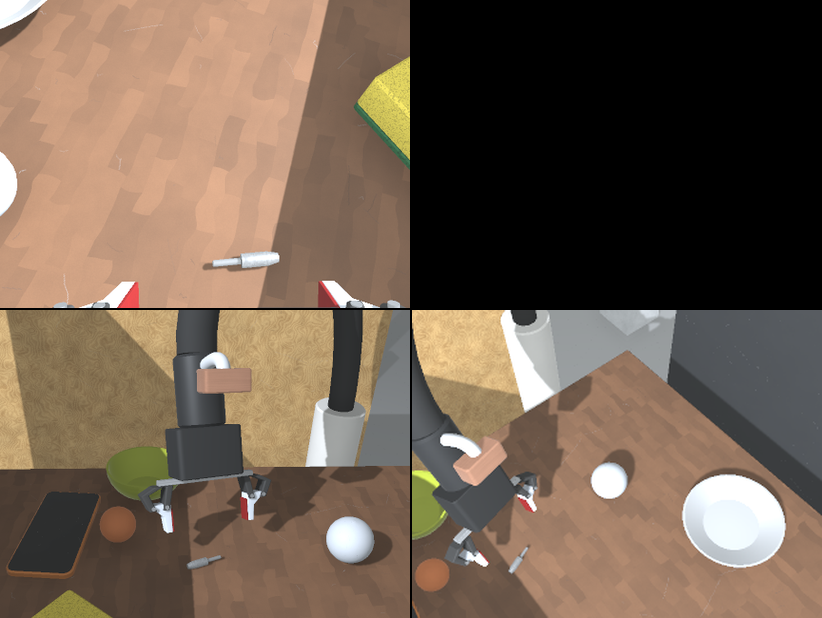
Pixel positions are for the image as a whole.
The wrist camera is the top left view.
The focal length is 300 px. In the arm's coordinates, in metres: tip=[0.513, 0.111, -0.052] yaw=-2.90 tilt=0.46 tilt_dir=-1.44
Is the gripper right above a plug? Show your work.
Plug: pixel (250, 260)
Where the gripper would land: (225, 296)
Offset right in the picture ≈ 0.014 m
Offset up in the picture ≈ 0.021 m
Picture right, in the arm's axes = (cos(yaw), sin(yaw)) = (cos(-2.90), sin(-2.90)) = (-0.971, -0.239)
Picture up, in the arm's axes = (-sin(yaw), cos(yaw)) = (0.239, -0.971)
Move = offset right · picture right + offset up · picture up = 0.014 · (-0.971, -0.239) + 0.021 · (0.239, -0.971) = (-0.009, -0.024) m
Goal = tip + move = (0.513, 0.111) + (-0.009, -0.024) = (0.504, 0.087) m
Distance to move = √((-0.009)² + (-0.024)²) = 0.026 m
Lined up (within 0.02 m)? 0.026 ≥ 0.02, so no
